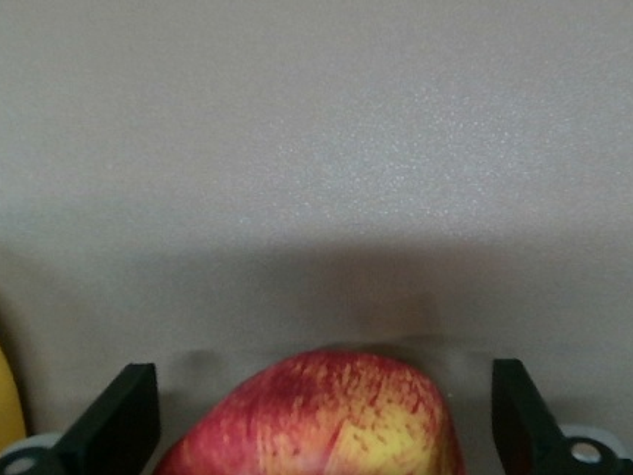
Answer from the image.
Is the gap between the fingertips and the apple seen at (309, 434) smaller than 3 cm? nope
